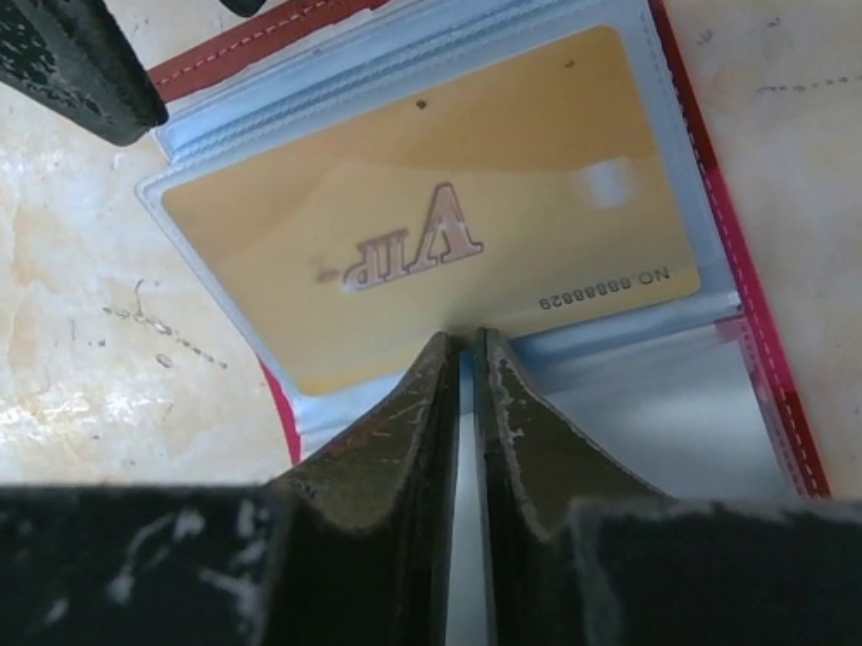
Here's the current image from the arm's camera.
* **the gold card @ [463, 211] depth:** 0.132 metres.
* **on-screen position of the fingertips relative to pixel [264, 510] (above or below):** Above.
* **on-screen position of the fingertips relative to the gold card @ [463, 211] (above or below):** Below.
